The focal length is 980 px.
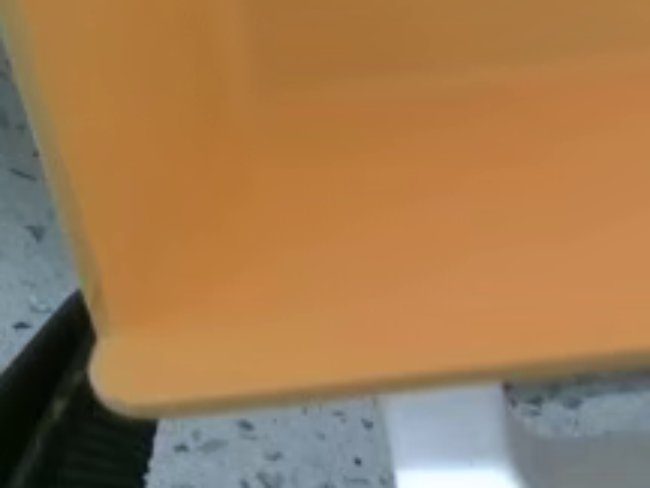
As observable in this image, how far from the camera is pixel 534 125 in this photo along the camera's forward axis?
0.369 ft

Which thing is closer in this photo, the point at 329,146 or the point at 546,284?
the point at 546,284

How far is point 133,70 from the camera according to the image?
91mm

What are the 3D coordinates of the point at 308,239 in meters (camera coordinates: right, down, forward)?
(-0.001, 0.000, 0.093)

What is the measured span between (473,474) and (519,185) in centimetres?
3.9

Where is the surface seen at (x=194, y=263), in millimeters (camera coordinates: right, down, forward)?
(-12, 2, 92)

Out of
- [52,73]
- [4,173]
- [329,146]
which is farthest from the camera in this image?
[4,173]

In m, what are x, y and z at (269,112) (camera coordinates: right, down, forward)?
(-0.007, -0.016, 0.129)

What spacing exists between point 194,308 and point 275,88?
0.052 meters

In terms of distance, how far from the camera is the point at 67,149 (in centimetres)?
7.5

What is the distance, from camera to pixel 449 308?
0.257ft

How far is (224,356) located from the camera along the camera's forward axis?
0.077 metres

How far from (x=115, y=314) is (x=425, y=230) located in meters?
0.029

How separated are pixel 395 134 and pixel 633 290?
46 millimetres

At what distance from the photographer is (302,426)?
157mm

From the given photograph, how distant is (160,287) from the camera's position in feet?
0.289

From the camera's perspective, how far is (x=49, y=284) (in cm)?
14.9

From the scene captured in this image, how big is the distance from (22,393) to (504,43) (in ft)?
0.235

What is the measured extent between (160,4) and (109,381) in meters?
0.043

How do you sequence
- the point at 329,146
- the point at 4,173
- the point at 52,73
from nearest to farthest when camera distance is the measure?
the point at 52,73 → the point at 329,146 → the point at 4,173

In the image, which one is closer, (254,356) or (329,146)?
(254,356)

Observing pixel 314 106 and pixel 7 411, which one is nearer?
pixel 7 411

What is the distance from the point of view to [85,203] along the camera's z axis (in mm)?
77
